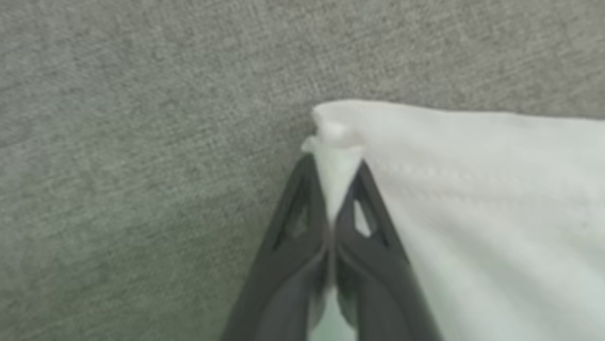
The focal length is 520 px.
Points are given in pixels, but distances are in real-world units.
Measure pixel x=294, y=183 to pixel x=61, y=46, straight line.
5.2 cm

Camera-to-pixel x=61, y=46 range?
9.8 cm

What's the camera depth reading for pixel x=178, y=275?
10.2 cm

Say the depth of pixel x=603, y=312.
10.6 cm

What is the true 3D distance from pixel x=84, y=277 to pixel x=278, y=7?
6.4 cm

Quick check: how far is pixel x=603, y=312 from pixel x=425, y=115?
5.5 cm

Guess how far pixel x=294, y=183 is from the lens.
9.5 cm

